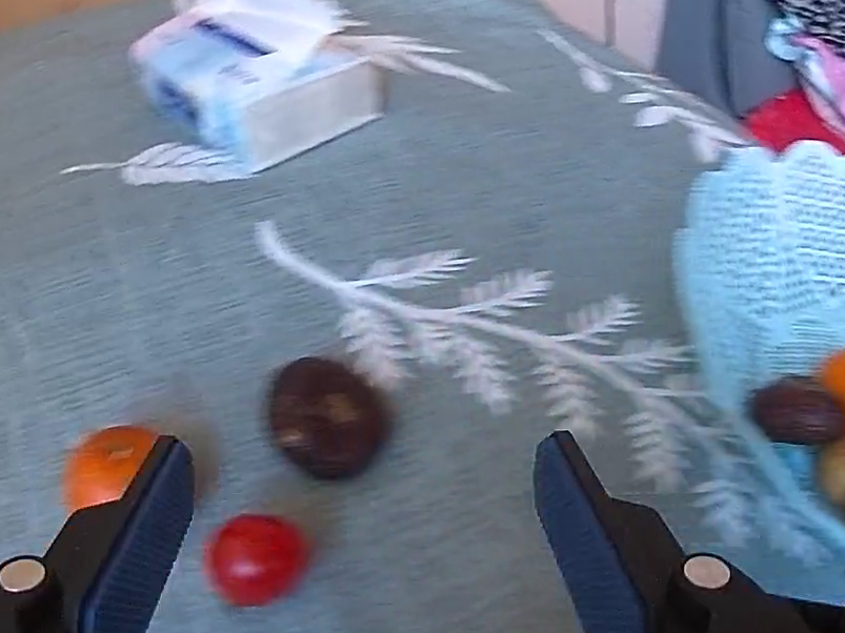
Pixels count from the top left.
- A card covers exactly one half of the image, right or left. Which half must it be if the small red tomato at (258,557) is hidden?
= left
- Splitting the image down the middle and listing items per half, on which half's list, right or left, does the tissue box at (256,89) not appear?
= right
